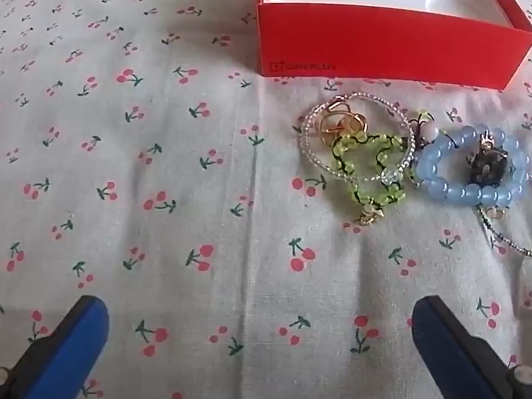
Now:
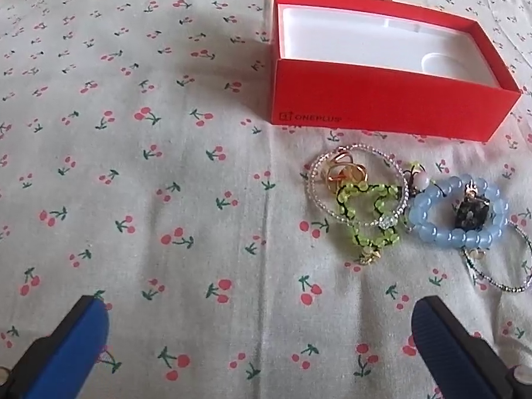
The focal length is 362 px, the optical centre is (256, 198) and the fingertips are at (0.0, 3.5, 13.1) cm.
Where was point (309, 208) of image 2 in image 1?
[303, 163]
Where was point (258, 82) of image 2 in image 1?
[248, 34]
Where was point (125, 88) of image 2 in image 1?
[109, 52]
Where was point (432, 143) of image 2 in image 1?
[441, 91]
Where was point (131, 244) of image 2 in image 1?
[112, 211]
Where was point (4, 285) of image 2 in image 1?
out of view
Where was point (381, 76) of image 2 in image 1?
[379, 15]
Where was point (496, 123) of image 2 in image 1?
[513, 69]
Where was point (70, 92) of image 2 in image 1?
[55, 63]
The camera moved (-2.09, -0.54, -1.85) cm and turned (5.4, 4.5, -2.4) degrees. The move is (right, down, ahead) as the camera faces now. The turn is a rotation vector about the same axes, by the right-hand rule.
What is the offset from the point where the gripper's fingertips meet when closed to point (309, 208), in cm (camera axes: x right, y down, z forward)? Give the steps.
In image 1: (303, 163)
Lens distortion: small
Without the rotation = (303, 163) rotated by (-5.4, -4.5, 2.4) degrees = (275, 199)
Parallax in x = 275 - 309 = -34 px
Pixels from centre = 275 - 256 = 19 px
Depth = (focal length × move right - pixels from centre × move ahead) / parallax = (362 × (-2.09) - 19 × (-1.85)) / (-34) = (-756.58 - (-35.15)) / (-34) = -721.43 / (-34) = 21.2 cm
Right of the camera = (x - centre x) × depth / focal length = (309 - 256) × 21.2 / 362 = 3.1 cm
Down from the camera = (y - centre y) × depth / focal length = (208 - 198) × 21.2 / 362 = 0.6 cm
From the fingertips = (right, down, depth) - fingertips = (3.1, 0.6, 21.2) - (0.0, 3.5, 13.1) = (3.1, -2.9, 8.1) cm
Between the fingers? no
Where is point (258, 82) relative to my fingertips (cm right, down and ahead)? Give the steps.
In image 1: (248, 34)
Lens distortion: significant, but it mostly cancels in the depth
Without the rotation = (248, 34) rotated by (-5.4, -4.5, 2.4) degrees = (226, 72)
Parallax in x = 226 - 258 = -32 px
Pixels from centre = 226 - 256 = -30 px
Depth = (focal length × move right - pixels from centre × move ahead) / parallax = (362 × (-2.09) - (-30) × (-1.85)) / (-32) = (-756.58 - 55.5) / (-32) = -812.08 / (-32) = 25.4 cm
Right of the camera ≈ 0.1 cm
Down from the camera ≈ -8.5 cm
From the fingertips = (right, down, depth) - fingertips = (0.1, -8.5, 25.4) - (0.0, 3.5, 13.1) = (0.1, -12.0, 12.3) cm
Between the fingers? no
